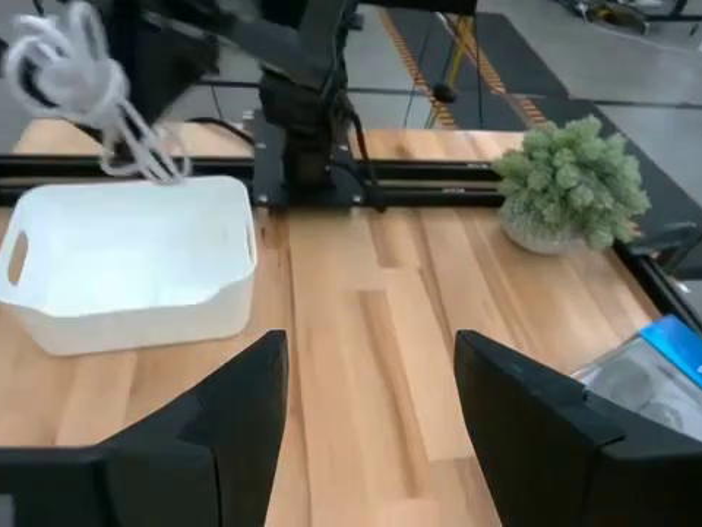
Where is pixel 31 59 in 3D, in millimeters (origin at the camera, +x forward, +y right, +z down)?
(260, -181, -116)

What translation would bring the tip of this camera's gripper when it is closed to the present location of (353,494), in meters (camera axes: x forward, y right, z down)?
(0.234, -0.005, 0.150)

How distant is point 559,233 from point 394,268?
0.175 meters

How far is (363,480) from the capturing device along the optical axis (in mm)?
351

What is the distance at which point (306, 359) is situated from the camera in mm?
418

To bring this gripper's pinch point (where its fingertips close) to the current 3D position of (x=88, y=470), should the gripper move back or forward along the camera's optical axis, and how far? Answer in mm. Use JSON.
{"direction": "back", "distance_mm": 75}

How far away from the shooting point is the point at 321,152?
1.711 ft

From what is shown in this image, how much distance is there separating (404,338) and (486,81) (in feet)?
9.410

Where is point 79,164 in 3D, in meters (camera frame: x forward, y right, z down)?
(0.537, -0.317, -0.115)

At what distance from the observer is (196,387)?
0.246 ft

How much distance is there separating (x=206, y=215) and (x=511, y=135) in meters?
0.507

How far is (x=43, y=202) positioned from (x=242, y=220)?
0.575 ft

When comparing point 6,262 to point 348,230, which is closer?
point 6,262

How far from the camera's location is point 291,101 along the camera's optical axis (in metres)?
0.461

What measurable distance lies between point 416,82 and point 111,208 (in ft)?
8.560

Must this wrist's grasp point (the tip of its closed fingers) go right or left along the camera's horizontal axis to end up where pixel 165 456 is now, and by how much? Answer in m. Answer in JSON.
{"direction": "left", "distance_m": 0.026}

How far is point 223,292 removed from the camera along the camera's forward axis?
0.376 metres

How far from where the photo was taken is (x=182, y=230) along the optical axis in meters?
0.453

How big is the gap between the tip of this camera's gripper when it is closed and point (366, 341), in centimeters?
33.4

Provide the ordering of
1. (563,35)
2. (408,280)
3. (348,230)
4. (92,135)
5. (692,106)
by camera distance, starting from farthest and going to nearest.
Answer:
(563,35) > (692,106) > (348,230) > (408,280) > (92,135)

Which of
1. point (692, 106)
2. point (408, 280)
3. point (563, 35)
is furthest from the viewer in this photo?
point (563, 35)

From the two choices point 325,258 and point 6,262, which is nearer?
point 6,262

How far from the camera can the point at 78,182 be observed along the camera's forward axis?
53.6 cm

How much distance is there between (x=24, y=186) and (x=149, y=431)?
1.867 feet

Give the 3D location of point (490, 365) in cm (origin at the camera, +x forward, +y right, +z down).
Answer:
(8.7, 2.6, 1.9)

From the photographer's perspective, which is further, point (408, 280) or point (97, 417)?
point (408, 280)

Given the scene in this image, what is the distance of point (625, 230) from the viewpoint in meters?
0.476
